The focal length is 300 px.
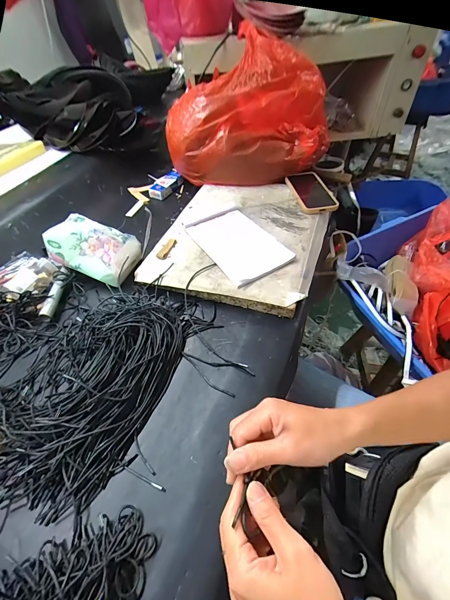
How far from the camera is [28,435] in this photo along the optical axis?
35.4 centimetres

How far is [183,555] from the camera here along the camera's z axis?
300mm

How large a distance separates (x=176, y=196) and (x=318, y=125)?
392 millimetres

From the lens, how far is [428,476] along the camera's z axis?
12.84 inches

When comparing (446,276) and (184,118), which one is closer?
(446,276)

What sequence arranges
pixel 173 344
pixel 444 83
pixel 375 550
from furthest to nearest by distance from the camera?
1. pixel 444 83
2. pixel 173 344
3. pixel 375 550

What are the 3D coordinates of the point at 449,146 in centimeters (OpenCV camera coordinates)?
(162.0, -110.7, 213.1)

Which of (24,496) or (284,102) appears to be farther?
(284,102)

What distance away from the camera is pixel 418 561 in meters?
0.249

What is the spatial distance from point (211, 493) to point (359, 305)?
48.3 cm

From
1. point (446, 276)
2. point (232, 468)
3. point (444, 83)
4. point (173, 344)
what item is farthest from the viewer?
point (444, 83)

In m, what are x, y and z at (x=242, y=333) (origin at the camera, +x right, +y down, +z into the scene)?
(0.029, 0.054, 0.474)

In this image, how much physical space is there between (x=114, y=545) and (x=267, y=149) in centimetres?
74.2

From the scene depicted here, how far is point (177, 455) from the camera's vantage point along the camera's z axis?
1.178 ft

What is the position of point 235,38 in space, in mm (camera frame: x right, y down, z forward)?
(30, -727, 822)

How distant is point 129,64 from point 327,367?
4.853ft

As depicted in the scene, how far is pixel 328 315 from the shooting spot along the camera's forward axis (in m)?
1.339

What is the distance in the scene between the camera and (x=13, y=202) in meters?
0.655

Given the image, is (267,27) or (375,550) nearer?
(375,550)

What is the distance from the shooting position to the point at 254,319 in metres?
0.491

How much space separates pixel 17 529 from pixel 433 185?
93.98 inches

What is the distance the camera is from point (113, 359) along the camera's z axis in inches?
16.24

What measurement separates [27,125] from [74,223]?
0.551m
